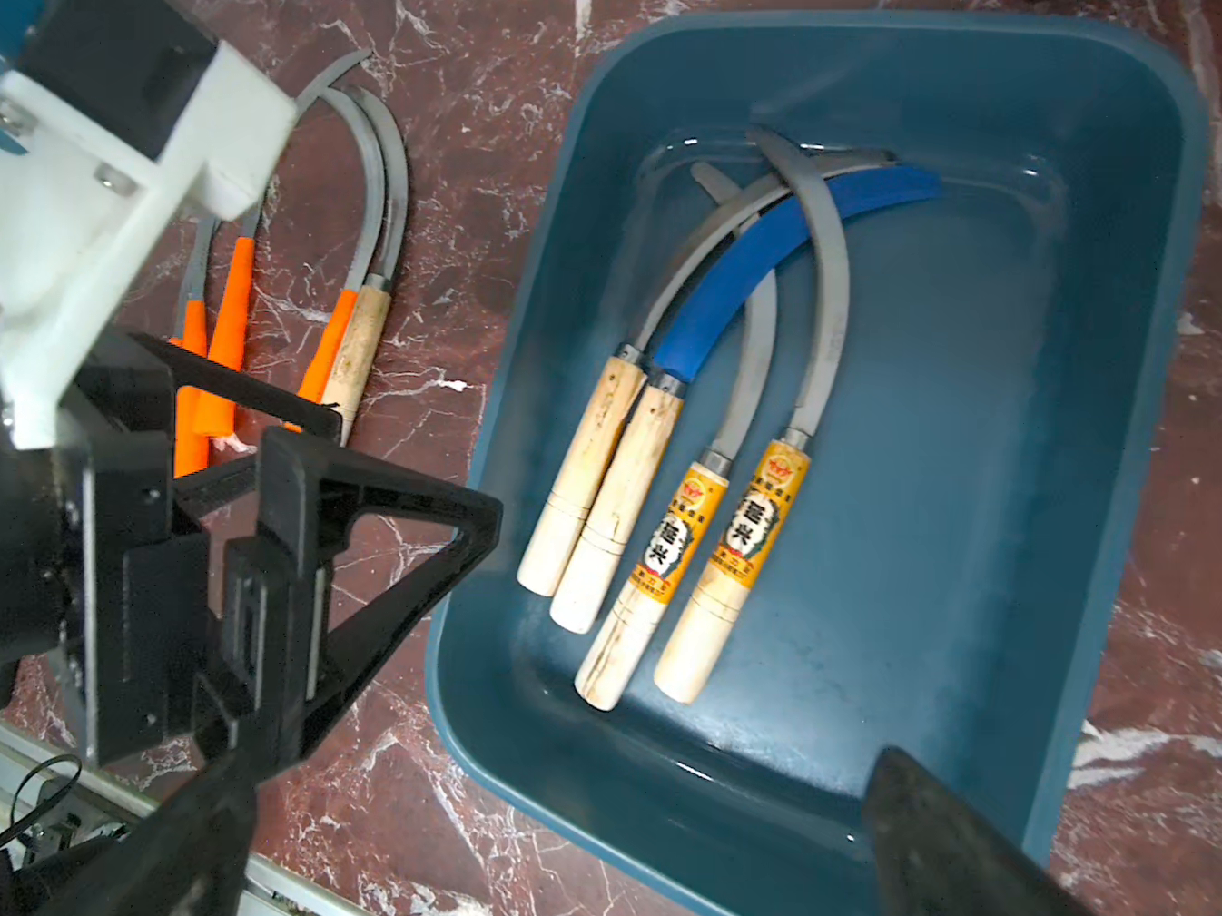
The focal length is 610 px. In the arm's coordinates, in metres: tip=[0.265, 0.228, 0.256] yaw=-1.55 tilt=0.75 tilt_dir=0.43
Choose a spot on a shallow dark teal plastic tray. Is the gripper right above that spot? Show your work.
Shallow dark teal plastic tray: pixel (924, 623)
Going straight down, the gripper lands at: (713, 640)
Error right in the image ~ 0.094 m
Error up in the image ~ 0.009 m
Image right, in the arm's axes = (cos(yaw), sin(yaw)) = (cos(-1.55), sin(-1.55)) = (0.021, -1.000)
Image up, in the arm's axes = (-sin(yaw), cos(yaw)) = (1.000, 0.021)
Move = error right * image right + error up * image up = 0.094 * (0.021, -1.000) + 0.009 * (1.000, 0.021) = (0.011, -0.094) m
Goal = tip + move = (0.265, 0.228) + (0.011, -0.094) = (0.276, 0.134) m
Distance to move = sqrt(0.011**2 + (-0.094)**2) = 0.095 m
Lined up (within 0.02 m)? 0.095 >= 0.02, so no
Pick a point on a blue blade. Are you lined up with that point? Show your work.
Blue blade: pixel (882, 187)
Going straight down, the gripper lands at: (713, 640)
Error right in the image ~ 0.092 m
Error up in the image ~ 0.209 m
Image right, in the arm's axes = (cos(yaw), sin(yaw)) = (cos(-1.55), sin(-1.55)) = (0.021, -1.000)
Image up, in the arm's axes = (-sin(yaw), cos(yaw)) = (1.000, 0.021)
Move = error right * image right + error up * image up = 0.092 * (0.021, -1.000) + 0.209 * (1.000, 0.021) = (0.211, -0.088) m
Goal = tip + move = (0.265, 0.228) + (0.211, -0.088) = (0.476, 0.140) m
Distance to move = sqrt(0.211**2 + (-0.088)**2) = 0.229 m
Lined up (within 0.02 m)? 0.229 >= 0.02, so no
